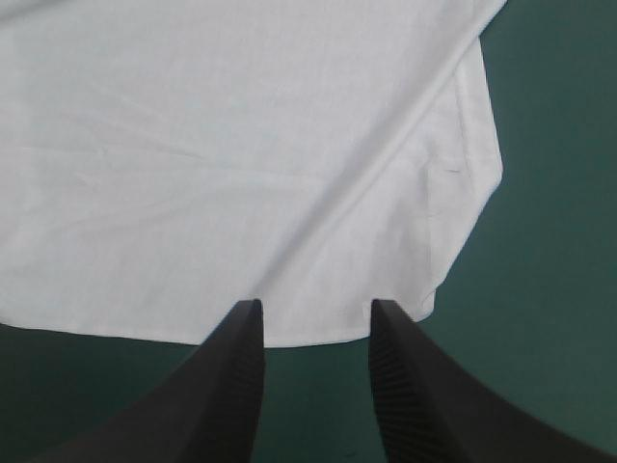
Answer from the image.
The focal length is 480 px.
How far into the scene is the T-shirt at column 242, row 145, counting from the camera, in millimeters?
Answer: About 365mm.
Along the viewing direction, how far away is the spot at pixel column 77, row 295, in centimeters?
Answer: About 34.8cm.
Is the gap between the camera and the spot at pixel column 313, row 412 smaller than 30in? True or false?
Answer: True.
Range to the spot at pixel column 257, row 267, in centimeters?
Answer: About 34.9cm.
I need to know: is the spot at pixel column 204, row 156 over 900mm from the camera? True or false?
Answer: False.
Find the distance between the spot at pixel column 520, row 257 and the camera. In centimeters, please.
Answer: About 34.5cm.
